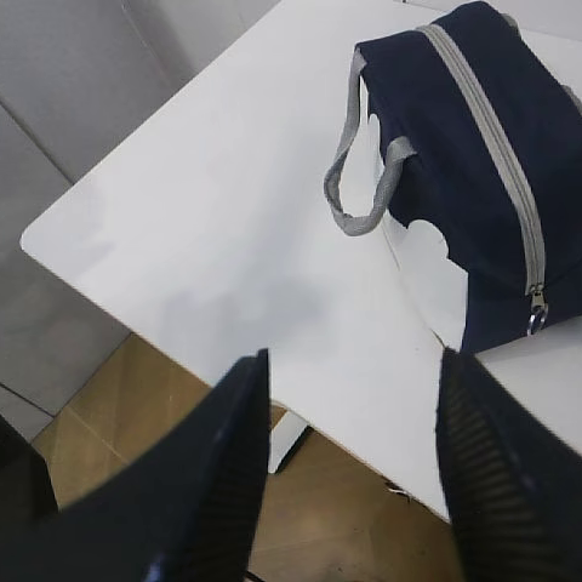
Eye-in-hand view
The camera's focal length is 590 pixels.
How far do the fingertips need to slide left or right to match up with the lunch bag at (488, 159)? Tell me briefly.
98mm right, roughly.
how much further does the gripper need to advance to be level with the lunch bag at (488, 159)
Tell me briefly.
Approximately 293mm.
